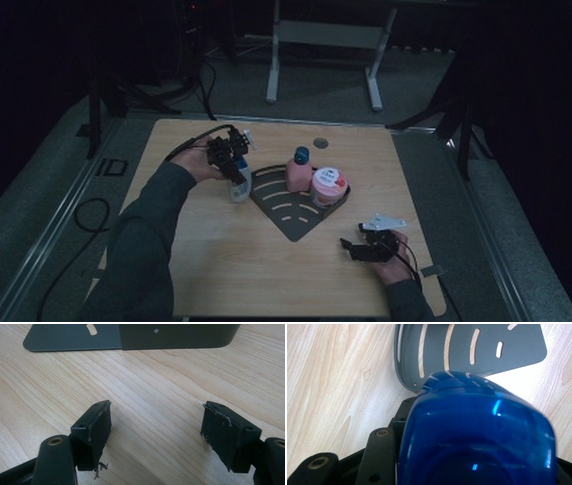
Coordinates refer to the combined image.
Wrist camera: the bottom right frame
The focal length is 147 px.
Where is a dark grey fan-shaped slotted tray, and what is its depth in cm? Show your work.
Position in the image: (455, 347)
Edges: (394, 358), (544, 358)
Span in pixels = 544 − 394 = 150 px
True span ≈ 22.2 cm
Distance from the camera = focal length × true span / span in pixels = 147 × 22.2 / 150 = 21.8 cm
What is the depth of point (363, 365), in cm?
23.7
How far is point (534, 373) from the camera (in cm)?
22.1
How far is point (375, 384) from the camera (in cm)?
23.6
